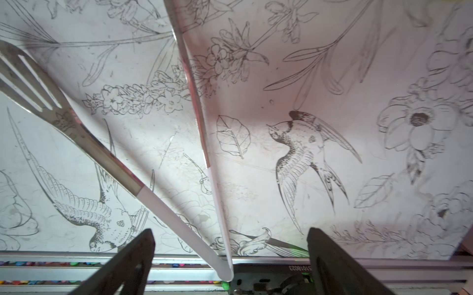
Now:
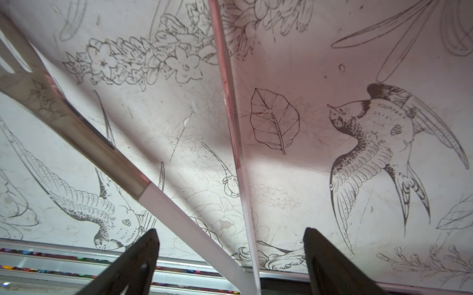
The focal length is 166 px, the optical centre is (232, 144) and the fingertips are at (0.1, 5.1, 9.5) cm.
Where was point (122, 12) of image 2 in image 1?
[128, 69]
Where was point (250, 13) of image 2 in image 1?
[212, 71]
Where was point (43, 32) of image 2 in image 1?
[70, 81]
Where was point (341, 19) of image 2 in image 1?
[266, 74]
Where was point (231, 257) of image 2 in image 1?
[210, 247]
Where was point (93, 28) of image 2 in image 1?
[107, 78]
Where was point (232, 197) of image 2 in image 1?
[207, 194]
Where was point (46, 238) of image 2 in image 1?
[43, 246]
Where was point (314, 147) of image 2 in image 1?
[262, 153]
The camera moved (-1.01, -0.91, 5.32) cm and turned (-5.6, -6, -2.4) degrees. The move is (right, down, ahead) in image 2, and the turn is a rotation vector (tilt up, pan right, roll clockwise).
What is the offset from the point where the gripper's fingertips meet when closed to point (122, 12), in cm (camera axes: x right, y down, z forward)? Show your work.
Same point in image 1: (128, 69)
Lens distortion: small
Without the rotation = (128, 69) rotated by (5.6, 6, 2.4) degrees = (150, 50)
Shift in y = 50 - 12 = 38 px
Pixels from centre = 50 - 144 = -94 px
Depth = (focal length * move down - pixels from centre * move ahead) / shift = (166 * (-0.91) - (-94) * 5.32) / 38 = (-151.06 - (-500.08)) / 38 = 349.02 / 38 = 9.2 cm
Right of the camera ~ -6.1 cm
Down from the camera ~ -6.9 cm
Offset = (right, down, depth) - fingertips = (-6.1, -6.9, 9.2) - (0.1, 5.1, 9.5) = (-6.2, -12.0, -0.3) cm
Would closing now pinch that exact spot? no
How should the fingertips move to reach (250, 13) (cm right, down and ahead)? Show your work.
Same point in image 1: (212, 71)
Lens distortion: small
Without the rotation = (212, 71) rotated by (5.6, 6, 2.4) degrees = (232, 51)
Shift in y = 51 - 13 = 38 px
Pixels from centre = 51 - 144 = -93 px
Depth = (focal length * move down - pixels from centre * move ahead) / shift = (166 * (-0.91) - (-93) * 5.32) / 38 = (-151.06 - (-494.76)) / 38 = 343.7 / 38 = 9.0 cm
Right of the camera ~ 1.0 cm
Down from the camera ~ -6.7 cm
Offset = (right, down, depth) - fingertips = (1.0, -6.7, 9.0) - (0.1, 5.1, 9.5) = (0.9, -11.8, -0.5) cm
Would closing now pinch that exact spot? no
